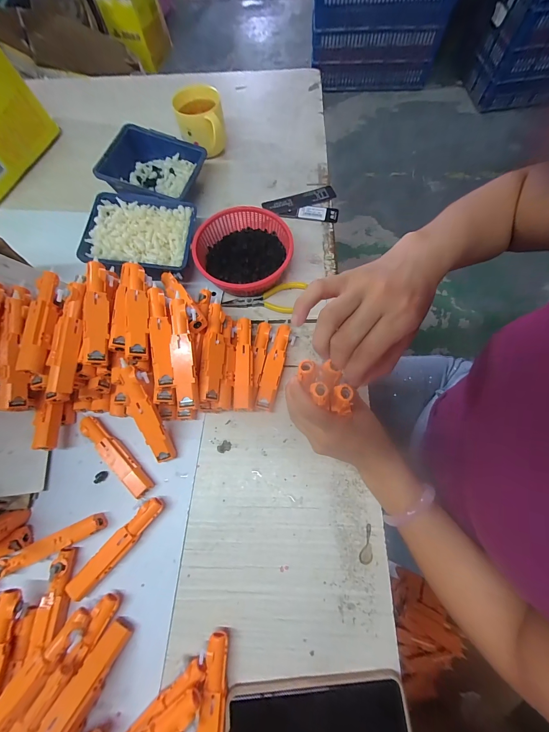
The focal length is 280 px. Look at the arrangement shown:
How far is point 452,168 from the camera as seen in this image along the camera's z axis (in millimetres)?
1463

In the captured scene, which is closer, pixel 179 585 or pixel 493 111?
pixel 179 585

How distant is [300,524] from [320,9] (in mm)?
2031

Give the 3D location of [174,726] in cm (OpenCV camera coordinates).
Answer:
(-8.5, 30.8, 24.2)

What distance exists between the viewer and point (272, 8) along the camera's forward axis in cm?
173.3

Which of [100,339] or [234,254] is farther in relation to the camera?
[234,254]

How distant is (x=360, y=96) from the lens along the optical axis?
1647 mm

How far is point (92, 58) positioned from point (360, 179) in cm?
117.7

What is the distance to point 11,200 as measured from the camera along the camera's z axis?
0.495 m

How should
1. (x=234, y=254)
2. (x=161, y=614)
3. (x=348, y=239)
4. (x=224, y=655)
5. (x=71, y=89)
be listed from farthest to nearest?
(x=348, y=239), (x=71, y=89), (x=234, y=254), (x=161, y=614), (x=224, y=655)

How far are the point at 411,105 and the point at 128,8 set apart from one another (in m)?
1.483

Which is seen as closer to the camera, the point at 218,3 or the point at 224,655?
the point at 224,655

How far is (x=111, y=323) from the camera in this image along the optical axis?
31.9 centimetres

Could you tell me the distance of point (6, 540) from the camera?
30.9 cm

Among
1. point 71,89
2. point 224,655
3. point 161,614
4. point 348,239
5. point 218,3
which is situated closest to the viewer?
point 224,655

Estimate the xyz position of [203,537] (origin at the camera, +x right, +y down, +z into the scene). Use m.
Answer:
(-0.081, 0.196, 0.325)

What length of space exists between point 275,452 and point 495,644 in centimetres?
25.5

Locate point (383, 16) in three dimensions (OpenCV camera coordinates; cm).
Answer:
(53.8, -172.4, 140.8)

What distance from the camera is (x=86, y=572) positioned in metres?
0.303

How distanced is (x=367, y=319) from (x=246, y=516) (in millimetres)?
263

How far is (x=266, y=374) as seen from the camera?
369 millimetres

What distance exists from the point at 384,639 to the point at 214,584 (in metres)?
0.181

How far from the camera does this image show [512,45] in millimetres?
1429
